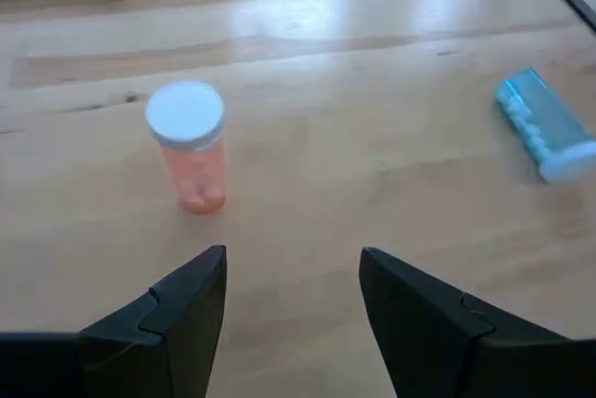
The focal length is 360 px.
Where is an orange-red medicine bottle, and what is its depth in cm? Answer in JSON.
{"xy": [191, 149], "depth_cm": 12.0}
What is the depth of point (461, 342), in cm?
6.1
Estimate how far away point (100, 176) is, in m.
0.168
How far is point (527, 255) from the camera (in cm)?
16.7
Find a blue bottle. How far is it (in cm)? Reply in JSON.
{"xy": [550, 125], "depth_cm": 18.0}
